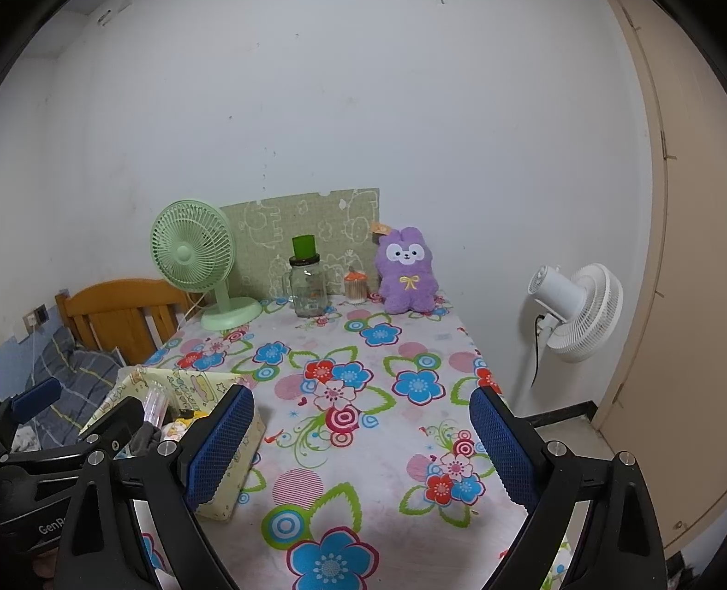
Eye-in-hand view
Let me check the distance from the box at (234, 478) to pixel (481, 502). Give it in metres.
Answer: 0.265 metres.
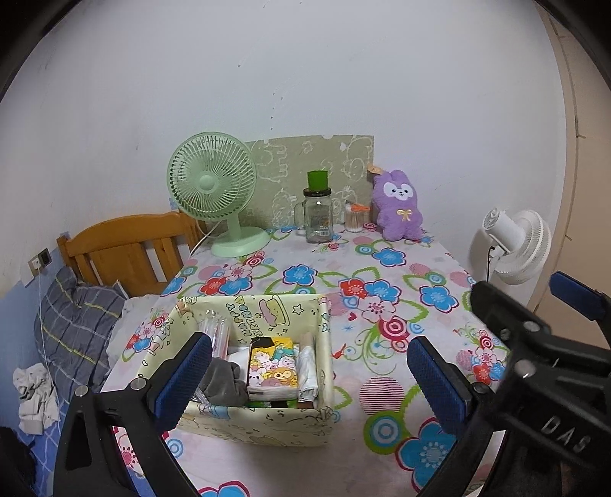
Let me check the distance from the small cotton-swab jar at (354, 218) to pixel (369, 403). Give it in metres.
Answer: 0.517 metres.
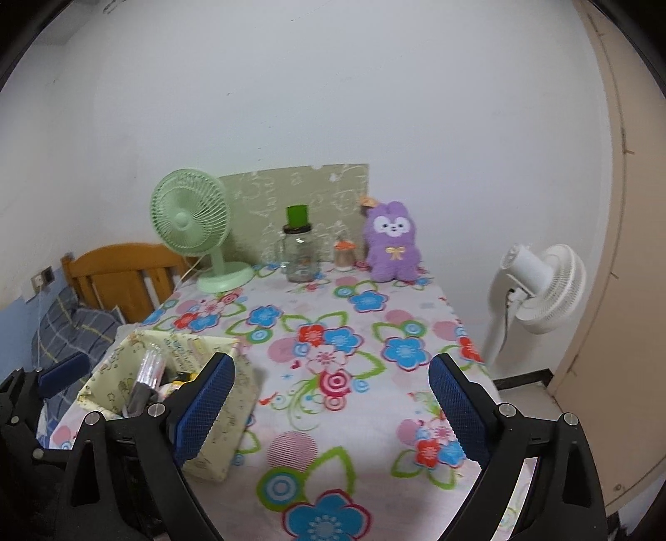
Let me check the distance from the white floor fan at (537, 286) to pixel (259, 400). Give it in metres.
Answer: 0.742 metres.
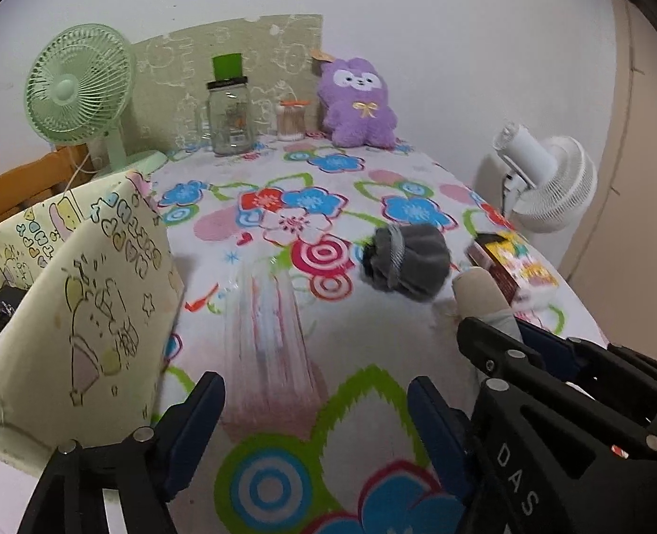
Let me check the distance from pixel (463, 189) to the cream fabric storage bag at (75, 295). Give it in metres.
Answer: 0.418 metres.
